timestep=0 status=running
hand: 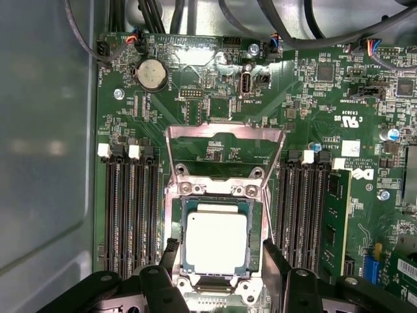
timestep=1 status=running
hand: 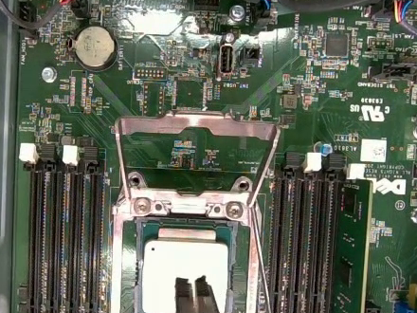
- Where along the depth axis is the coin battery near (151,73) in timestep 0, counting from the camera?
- about 17.9 cm
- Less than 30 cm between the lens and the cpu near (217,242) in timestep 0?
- yep
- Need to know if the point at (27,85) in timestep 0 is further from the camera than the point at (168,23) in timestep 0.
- nope
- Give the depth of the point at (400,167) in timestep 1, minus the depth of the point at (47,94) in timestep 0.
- 7.3 cm
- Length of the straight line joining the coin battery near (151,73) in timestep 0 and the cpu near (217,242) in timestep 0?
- about 12.7 cm
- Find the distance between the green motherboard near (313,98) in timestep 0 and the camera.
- about 18.5 cm
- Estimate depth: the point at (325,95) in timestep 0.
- about 18.4 cm
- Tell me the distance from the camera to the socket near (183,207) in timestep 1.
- about 18.9 cm
